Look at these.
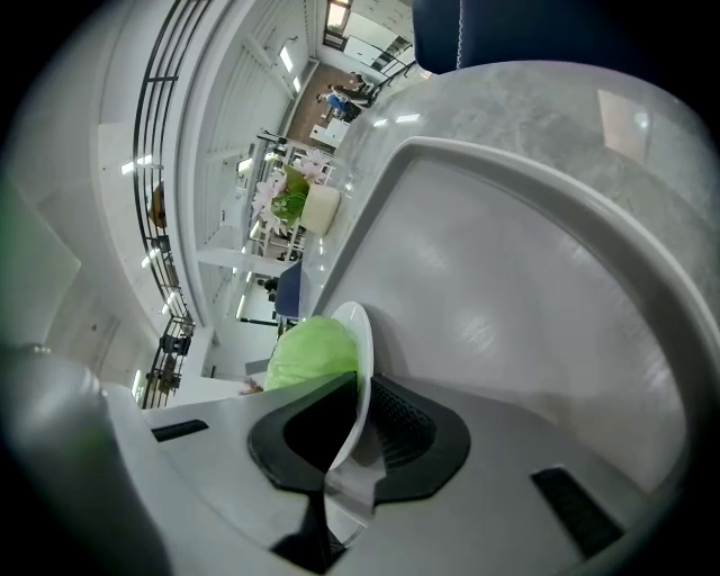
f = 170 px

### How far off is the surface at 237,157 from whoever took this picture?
Roughly 253.6 centimeters from the viewpoint.

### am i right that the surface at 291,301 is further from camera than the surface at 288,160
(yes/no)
No

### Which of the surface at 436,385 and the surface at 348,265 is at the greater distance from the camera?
The surface at 348,265 sits farther back.

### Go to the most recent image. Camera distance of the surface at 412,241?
About 12.5 centimeters from the camera.

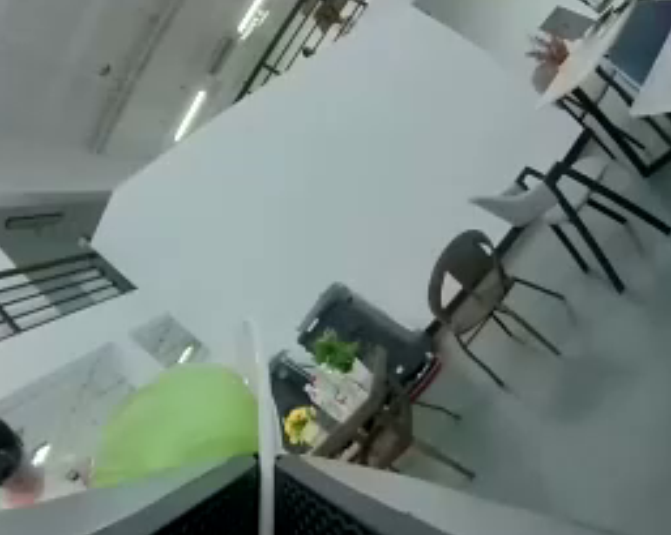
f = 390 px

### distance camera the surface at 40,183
I'd estimate 451.7 centimeters.

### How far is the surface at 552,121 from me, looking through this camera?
Roughly 316.4 centimeters from the viewpoint.

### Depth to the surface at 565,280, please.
The camera is 223.6 centimeters from the surface at 565,280.

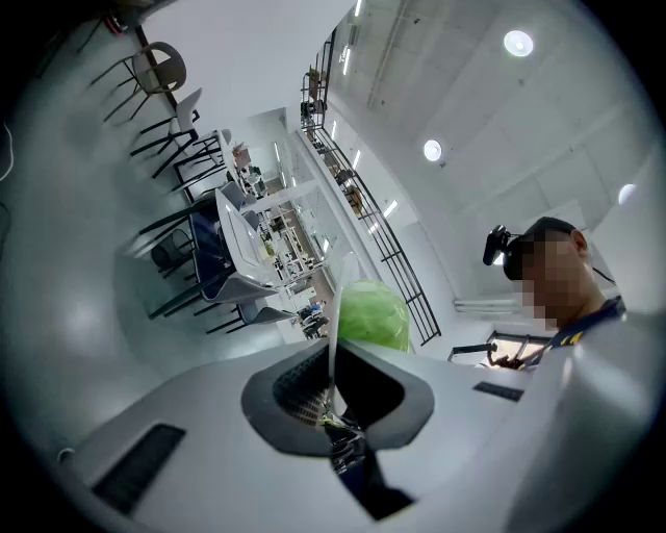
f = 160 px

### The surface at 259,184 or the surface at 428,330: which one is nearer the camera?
Should be the surface at 428,330.

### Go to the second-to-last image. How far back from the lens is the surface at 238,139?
About 365.1 centimeters.

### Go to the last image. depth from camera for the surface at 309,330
Its depth is about 549.7 centimeters.

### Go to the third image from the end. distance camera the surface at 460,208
About 9.1 centimeters.

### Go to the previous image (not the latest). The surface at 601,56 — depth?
143.4 centimeters, roughly.

